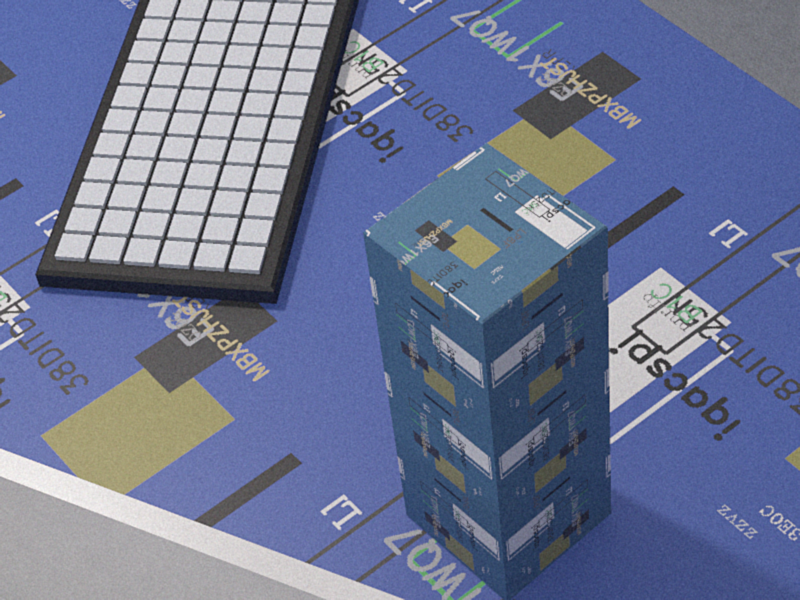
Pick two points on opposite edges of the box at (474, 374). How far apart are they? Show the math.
Actual size: about 9.7 cm
Edge pixels: (387, 388), (608, 354)
Size in the image = sqrt((608 - 387)^2 + (388 - 354)^2) = 224 px
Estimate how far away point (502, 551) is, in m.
0.857
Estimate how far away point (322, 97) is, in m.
1.096
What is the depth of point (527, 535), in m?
0.865
